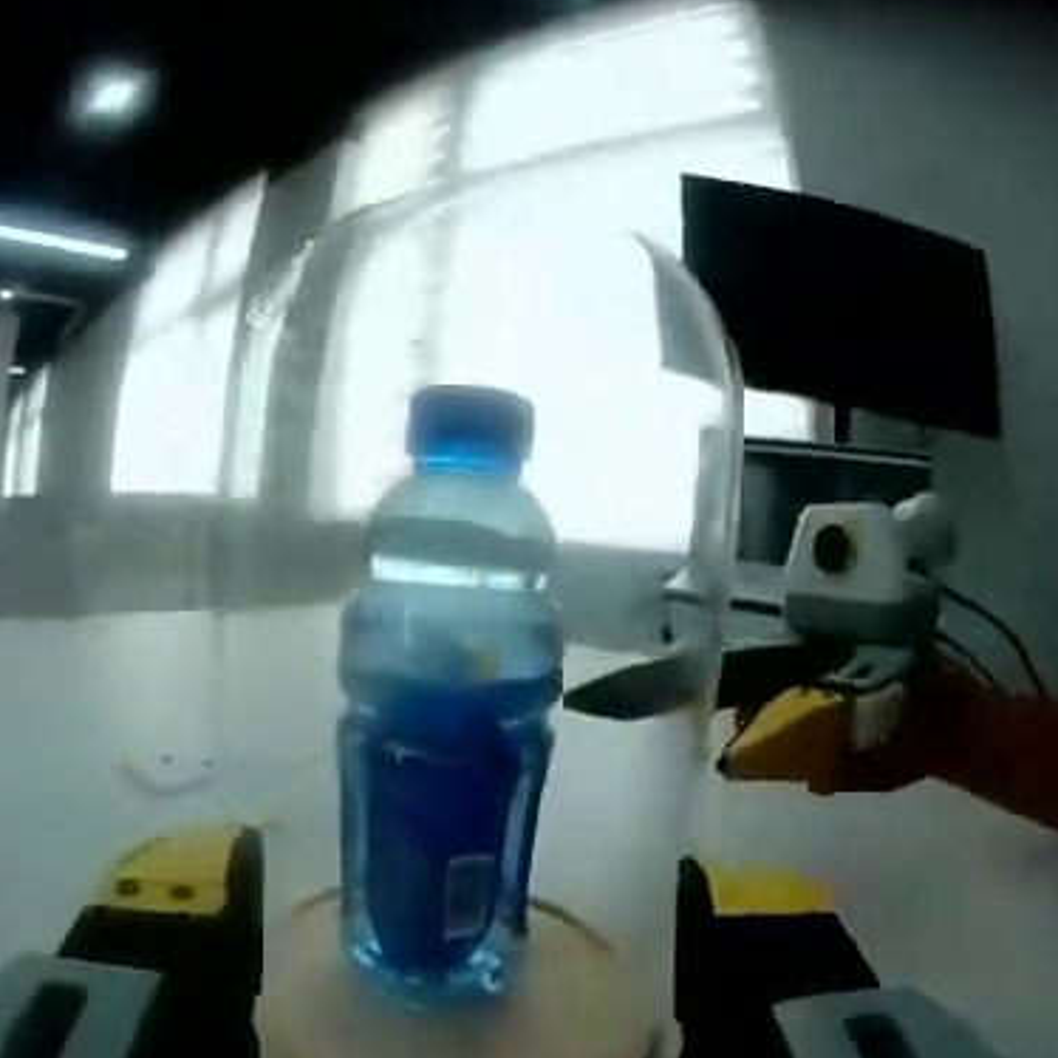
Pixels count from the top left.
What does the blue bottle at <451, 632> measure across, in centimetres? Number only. 6.4
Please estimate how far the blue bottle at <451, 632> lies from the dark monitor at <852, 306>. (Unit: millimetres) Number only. 981
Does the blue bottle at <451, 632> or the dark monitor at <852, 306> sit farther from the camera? dark monitor
